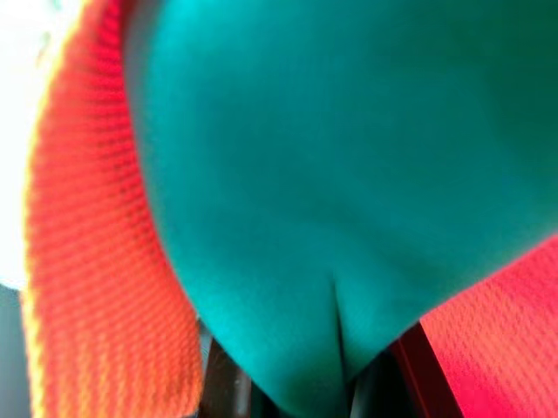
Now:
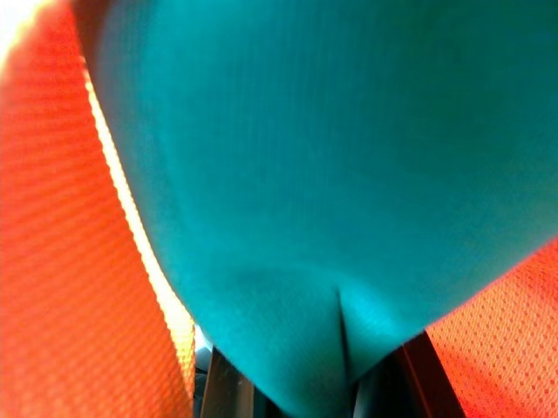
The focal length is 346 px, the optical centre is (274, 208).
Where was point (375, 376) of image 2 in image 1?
on the gripper
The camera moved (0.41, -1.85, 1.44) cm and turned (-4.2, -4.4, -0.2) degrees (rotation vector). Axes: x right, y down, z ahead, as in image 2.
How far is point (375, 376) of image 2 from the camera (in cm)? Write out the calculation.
Same point in image 1: it moves with the camera, so can't triangulate
Depth by eye ~ 6.2 cm
